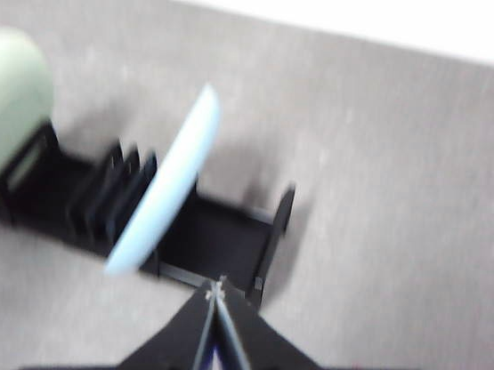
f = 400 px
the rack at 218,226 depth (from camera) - 47.5 cm
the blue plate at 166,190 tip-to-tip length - 17.3 cm
